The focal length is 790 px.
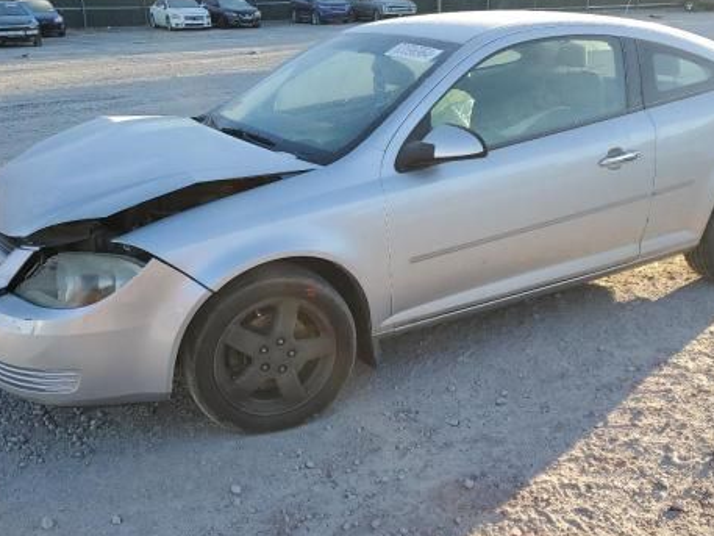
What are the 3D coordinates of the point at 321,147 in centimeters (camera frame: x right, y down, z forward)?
(-16, -53, 348)

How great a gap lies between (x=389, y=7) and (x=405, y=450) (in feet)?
104

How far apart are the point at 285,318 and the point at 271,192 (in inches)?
19.9

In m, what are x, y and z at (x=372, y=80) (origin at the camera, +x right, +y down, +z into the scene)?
(0.08, -0.91, 3.82)

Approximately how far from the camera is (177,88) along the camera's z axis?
13418 mm

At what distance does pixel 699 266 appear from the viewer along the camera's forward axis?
4.57m

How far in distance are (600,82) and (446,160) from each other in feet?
3.83

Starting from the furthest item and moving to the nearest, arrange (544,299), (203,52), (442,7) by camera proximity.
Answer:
(442,7)
(203,52)
(544,299)

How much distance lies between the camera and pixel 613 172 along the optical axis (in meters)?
3.84

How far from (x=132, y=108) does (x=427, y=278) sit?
8.81 metres

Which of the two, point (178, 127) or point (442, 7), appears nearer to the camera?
point (178, 127)

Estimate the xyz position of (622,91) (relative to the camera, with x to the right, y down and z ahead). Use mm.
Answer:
(1355, -900, 3967)

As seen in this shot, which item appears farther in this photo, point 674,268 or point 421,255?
point 674,268

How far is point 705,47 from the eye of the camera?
14.1ft

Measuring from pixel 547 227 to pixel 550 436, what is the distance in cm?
101

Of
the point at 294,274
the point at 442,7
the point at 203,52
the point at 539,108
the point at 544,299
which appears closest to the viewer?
the point at 294,274

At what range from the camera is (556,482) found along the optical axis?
9.80ft

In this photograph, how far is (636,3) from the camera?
3761 cm

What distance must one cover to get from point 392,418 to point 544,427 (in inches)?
25.3

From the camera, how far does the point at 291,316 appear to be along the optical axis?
3220 mm

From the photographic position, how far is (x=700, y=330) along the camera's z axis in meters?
4.12

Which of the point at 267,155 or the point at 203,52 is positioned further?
the point at 203,52

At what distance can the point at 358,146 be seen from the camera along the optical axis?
338 centimetres
